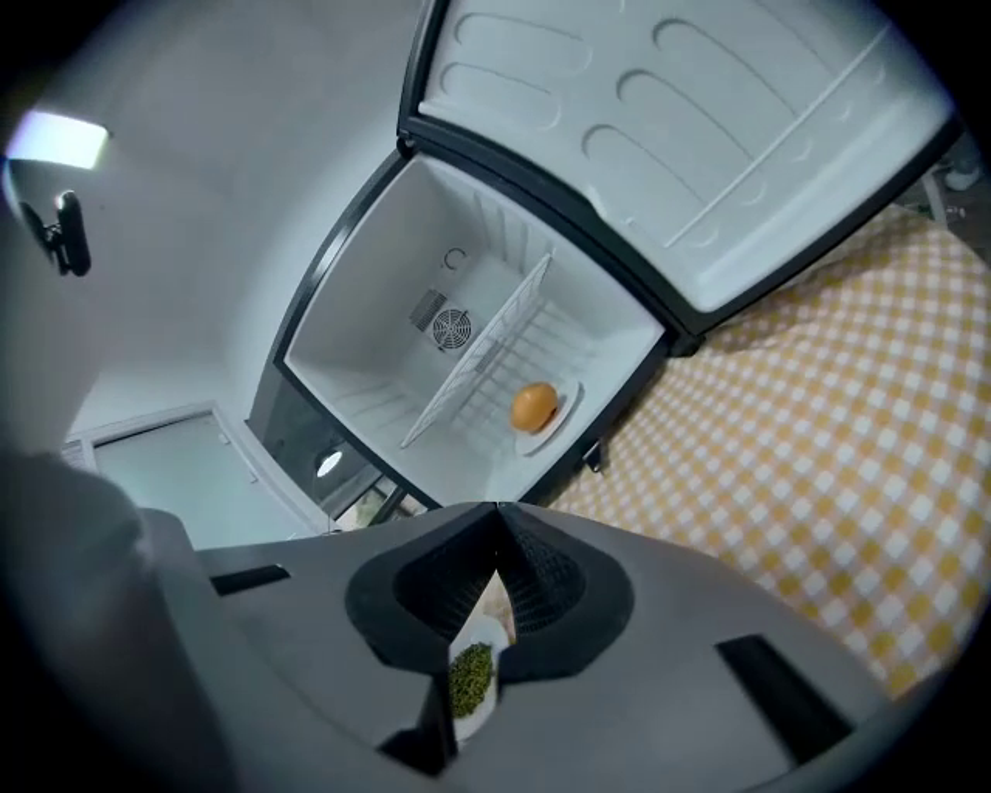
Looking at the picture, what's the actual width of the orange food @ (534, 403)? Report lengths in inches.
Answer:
My estimate is 2.8 in.
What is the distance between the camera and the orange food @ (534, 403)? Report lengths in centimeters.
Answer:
Looks like 36.0 cm.
